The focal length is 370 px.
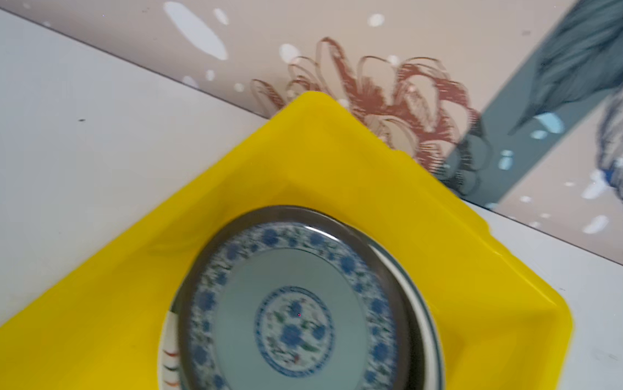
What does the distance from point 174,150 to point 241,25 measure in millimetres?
123

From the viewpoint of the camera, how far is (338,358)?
234 millimetres

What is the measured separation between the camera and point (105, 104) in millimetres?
345

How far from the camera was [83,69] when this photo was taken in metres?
0.358

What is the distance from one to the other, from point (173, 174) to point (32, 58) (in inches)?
6.67

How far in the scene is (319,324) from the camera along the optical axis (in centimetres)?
24.1

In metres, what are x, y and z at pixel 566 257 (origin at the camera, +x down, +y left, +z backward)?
(0.068, -0.293, -0.428)

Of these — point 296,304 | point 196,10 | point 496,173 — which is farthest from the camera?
point 496,173

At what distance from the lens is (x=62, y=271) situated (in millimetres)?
261

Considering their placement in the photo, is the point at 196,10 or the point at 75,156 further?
the point at 196,10

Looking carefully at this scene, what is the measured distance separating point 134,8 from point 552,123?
0.406 m

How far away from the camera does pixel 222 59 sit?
0.378 meters

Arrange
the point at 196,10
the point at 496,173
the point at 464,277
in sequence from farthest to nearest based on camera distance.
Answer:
1. the point at 496,173
2. the point at 196,10
3. the point at 464,277

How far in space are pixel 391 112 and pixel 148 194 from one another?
0.243 metres

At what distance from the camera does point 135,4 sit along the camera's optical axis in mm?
354

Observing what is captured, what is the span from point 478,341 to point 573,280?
0.613 feet

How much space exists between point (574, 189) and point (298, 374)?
0.365 meters

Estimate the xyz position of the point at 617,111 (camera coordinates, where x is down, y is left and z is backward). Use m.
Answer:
(-0.068, -0.272, -0.343)

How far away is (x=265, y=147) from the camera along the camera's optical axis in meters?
0.254

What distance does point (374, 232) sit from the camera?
320 millimetres

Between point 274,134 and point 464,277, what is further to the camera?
point 464,277

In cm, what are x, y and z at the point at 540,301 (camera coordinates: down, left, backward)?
(7.0, -16.0, -25.7)

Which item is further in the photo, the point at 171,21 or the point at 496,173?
the point at 496,173
